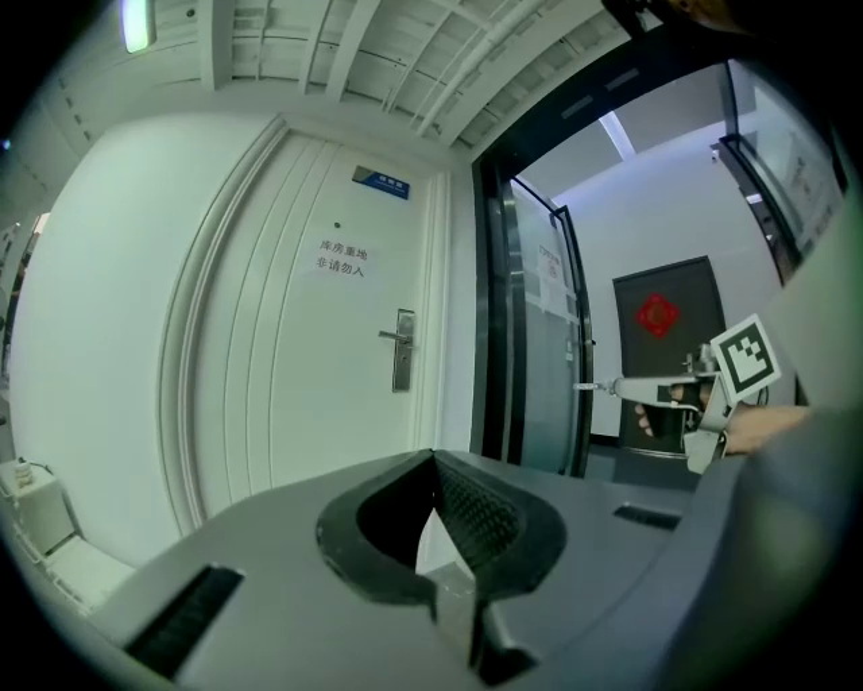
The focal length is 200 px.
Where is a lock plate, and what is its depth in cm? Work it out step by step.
Position in the image: (402, 351)
Opposite edges: (397, 313), (397, 392)
Size in pixels = 392 - 313 = 79 px
Real size ≈ 32.5 cm
Distance = focal length * real size / size in pixels = 200 * 32.5 / 79 = 82.3 cm
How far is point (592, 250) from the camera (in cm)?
334.9
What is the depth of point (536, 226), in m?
1.255
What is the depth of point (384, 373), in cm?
78.3
